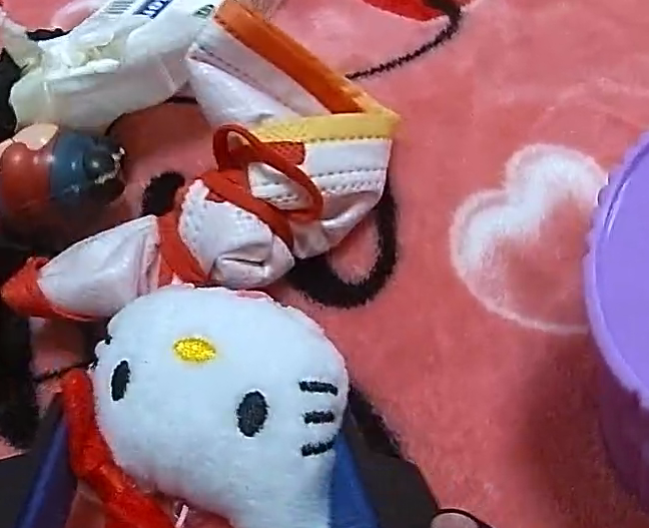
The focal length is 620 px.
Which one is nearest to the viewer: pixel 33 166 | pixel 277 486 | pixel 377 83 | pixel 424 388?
pixel 277 486

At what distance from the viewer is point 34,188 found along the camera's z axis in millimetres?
139

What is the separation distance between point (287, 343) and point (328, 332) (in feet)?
0.086

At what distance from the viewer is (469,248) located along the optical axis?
0.135 meters

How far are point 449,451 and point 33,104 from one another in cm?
13.5

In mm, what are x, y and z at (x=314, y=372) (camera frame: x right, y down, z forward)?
(-1, 18, 103)

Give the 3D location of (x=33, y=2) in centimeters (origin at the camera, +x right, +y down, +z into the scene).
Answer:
(-13.5, -12.8, 25.5)

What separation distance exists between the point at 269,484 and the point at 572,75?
0.461ft

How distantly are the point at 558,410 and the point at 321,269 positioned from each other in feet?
0.197

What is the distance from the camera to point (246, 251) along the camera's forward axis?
122 mm

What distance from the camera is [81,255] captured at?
4.95 inches

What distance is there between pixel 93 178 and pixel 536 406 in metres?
0.114

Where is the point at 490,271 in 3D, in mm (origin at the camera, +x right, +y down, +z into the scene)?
(36, 2, 131)

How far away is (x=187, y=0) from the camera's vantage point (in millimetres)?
189

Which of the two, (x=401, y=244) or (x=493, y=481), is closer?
(x=493, y=481)

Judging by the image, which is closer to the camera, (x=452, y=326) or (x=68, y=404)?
(x=68, y=404)

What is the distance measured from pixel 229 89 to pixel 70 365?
7.3 centimetres

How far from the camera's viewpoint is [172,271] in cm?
12.4

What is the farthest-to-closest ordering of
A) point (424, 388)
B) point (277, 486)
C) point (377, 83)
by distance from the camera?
point (377, 83) → point (424, 388) → point (277, 486)

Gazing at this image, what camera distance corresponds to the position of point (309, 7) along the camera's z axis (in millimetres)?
207

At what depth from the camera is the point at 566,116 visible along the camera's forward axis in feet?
0.511

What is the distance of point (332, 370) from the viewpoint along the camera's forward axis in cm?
10.6
